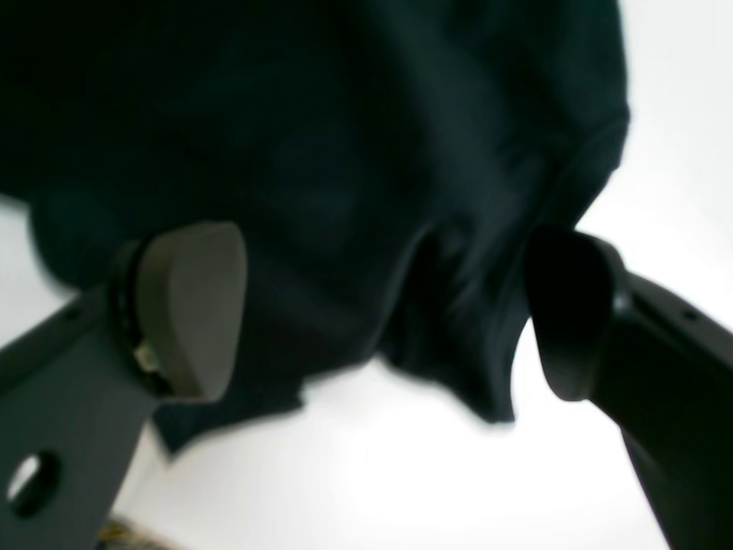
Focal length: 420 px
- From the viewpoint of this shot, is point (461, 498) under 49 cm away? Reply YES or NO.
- YES
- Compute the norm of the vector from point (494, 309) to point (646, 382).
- Approx. 10.3 cm
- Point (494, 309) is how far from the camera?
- Approx. 16.7 cm
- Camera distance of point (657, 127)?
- Approx. 19.5 cm
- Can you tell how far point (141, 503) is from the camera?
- Approx. 24.9 cm
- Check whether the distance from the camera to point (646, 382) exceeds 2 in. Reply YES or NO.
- YES
